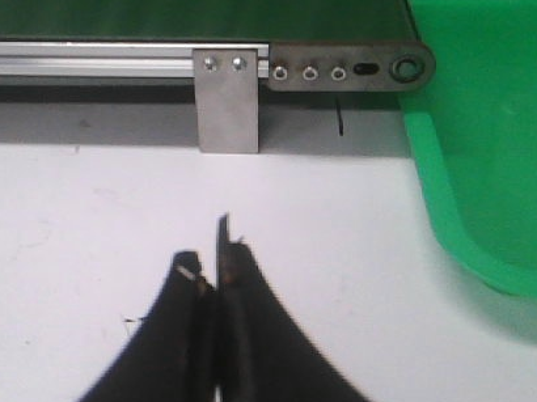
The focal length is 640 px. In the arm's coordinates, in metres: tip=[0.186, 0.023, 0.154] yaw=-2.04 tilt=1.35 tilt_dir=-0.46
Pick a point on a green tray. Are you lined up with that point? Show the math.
Green tray: at (515, 128)
Going straight down, the gripper lands: below the image
Offset right in the image ≈ 0.166 m
Offset up in the image ≈ 0.225 m
Image right, in the arm's axes = (cos(yaw), sin(yaw)) = (cos(-2.04), sin(-2.04)) = (-0.452, -0.892)
Image up, in the arm's axes = (-sin(yaw), cos(yaw)) = (0.892, -0.452)
Move = offset right * image right + offset up * image up = 0.166 * (-0.452, -0.892) + 0.225 * (0.892, -0.452) = (0.126, -0.250) m
Target = tip + move = (0.186, 0.023) + (0.126, -0.250) = (0.312, -0.227) m
Distance to move = sqrt(0.126^2 + (-0.250)^2) = 0.280 m
Lined up (within 0.02 m)? 0.280 >= 0.02, so no
